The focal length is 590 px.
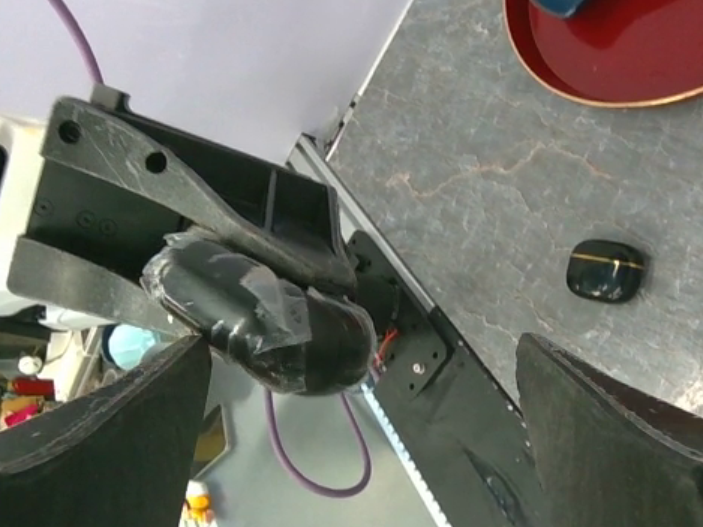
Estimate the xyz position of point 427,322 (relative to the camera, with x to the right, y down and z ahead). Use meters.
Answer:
(0.072, 0.055, 0.546)

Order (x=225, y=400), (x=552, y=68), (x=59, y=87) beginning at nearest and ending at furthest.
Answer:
(x=552, y=68)
(x=59, y=87)
(x=225, y=400)

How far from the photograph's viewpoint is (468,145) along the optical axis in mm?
556

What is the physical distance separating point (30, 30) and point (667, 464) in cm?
69.6

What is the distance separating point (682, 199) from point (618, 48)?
136 millimetres

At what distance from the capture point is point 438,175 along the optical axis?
58.1 centimetres

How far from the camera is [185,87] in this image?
0.700 meters

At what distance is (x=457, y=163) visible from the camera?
22.16 inches

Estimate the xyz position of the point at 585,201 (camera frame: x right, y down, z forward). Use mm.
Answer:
(182, -48, 448)

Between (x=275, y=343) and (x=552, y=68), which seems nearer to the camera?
(x=275, y=343)

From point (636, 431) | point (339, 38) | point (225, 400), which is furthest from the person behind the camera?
point (225, 400)

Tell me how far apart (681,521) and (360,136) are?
2.148ft

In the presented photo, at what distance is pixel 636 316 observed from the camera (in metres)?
0.401

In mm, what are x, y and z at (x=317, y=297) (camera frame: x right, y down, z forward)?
(-9, 8, 148)

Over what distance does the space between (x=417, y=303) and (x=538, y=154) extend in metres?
0.177

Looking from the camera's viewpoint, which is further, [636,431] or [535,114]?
[535,114]

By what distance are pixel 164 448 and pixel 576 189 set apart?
414 mm

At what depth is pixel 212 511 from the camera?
815 millimetres

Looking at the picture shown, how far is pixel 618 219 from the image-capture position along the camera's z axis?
1.393ft

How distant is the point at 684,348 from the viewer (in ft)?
1.222

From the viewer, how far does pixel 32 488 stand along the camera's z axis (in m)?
0.071

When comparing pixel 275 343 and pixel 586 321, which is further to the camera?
pixel 586 321

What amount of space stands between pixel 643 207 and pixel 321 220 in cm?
29.5
